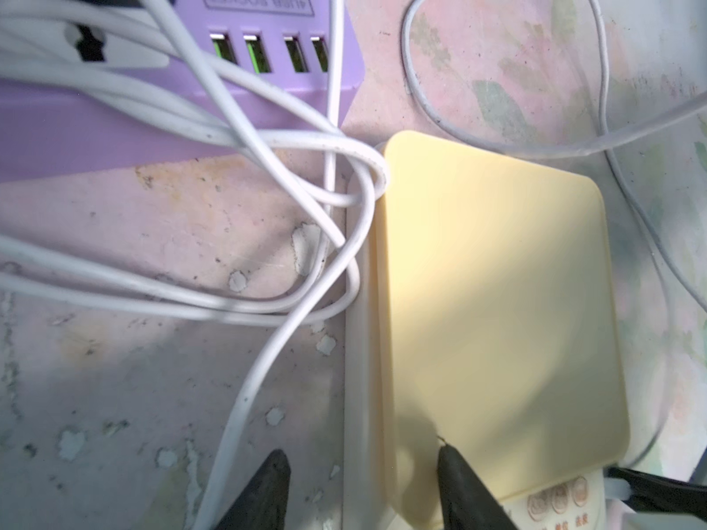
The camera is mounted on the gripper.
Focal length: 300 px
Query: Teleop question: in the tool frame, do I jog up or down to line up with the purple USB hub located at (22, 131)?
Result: Up.
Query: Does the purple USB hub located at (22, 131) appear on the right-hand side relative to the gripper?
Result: No.
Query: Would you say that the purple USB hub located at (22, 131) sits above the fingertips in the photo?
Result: Yes.
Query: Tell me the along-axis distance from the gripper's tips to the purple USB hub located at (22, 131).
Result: Roughly 1.9 centimetres.
